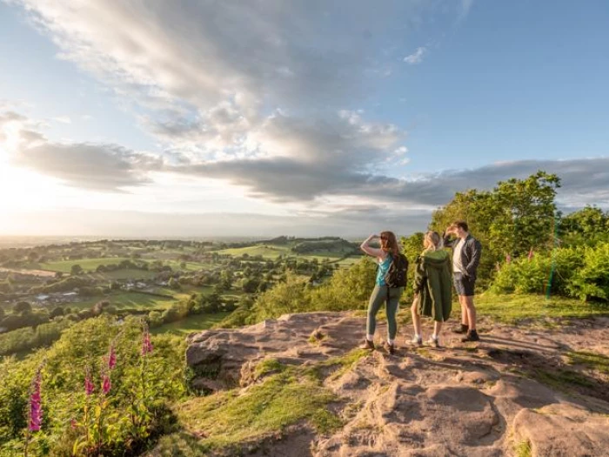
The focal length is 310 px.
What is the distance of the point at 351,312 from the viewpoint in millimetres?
12117

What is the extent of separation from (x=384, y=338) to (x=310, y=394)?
357cm

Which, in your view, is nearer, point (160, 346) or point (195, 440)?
point (195, 440)

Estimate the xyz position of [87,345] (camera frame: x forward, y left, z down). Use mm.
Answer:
(27797, 19315, 10374)

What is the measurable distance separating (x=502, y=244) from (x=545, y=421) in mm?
21173

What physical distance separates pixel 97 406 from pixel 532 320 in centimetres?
1107

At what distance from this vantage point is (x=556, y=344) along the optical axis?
25.7ft

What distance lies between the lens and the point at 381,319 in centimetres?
1020

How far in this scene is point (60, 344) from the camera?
95.4ft

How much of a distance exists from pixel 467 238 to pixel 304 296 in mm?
34883

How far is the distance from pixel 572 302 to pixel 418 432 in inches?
408

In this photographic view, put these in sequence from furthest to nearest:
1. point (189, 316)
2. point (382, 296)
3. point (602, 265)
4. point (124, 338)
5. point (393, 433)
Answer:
point (189, 316) > point (124, 338) > point (602, 265) > point (382, 296) > point (393, 433)

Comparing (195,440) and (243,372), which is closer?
(195,440)

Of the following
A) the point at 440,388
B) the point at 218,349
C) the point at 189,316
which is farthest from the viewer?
the point at 189,316

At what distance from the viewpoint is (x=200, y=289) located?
3127 inches

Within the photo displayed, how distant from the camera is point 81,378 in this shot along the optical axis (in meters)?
13.8

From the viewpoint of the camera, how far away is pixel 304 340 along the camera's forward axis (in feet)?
29.9

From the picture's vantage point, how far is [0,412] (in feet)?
31.4

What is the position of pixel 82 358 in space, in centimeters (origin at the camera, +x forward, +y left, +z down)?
(2331, 1659, 967)

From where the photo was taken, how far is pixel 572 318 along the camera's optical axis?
380 inches

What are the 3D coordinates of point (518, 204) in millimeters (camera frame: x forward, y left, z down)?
(24359, -16655, -1832)

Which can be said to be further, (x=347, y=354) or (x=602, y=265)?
(x=602, y=265)

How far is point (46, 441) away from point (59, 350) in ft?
99.0
